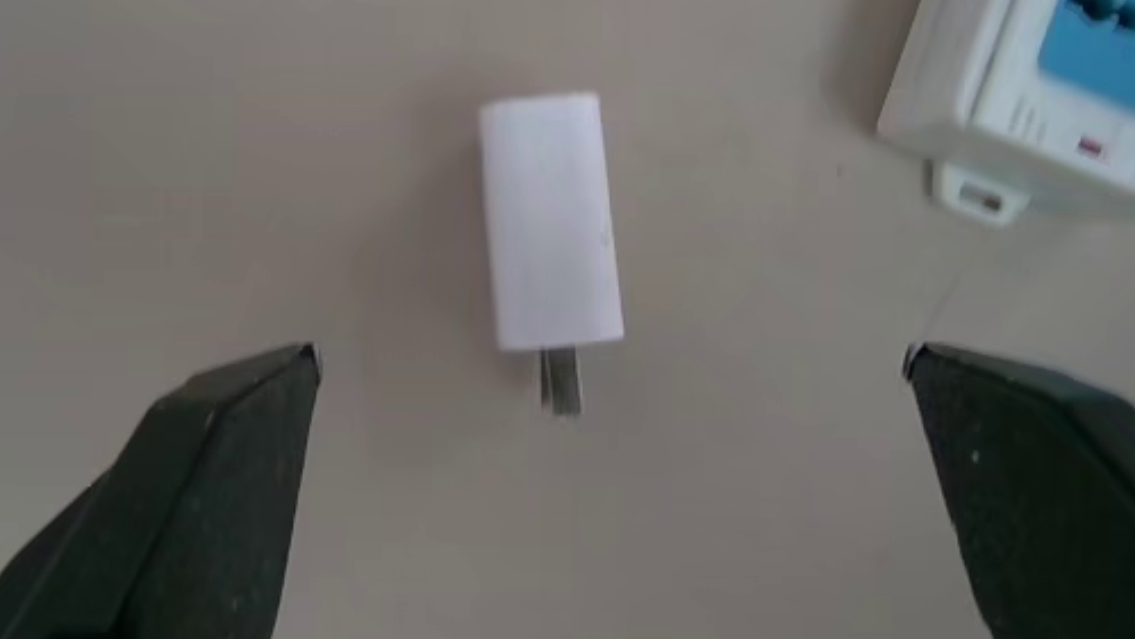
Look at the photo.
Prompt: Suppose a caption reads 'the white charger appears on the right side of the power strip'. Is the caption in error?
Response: yes

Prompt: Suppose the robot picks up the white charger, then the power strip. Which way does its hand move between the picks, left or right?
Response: right

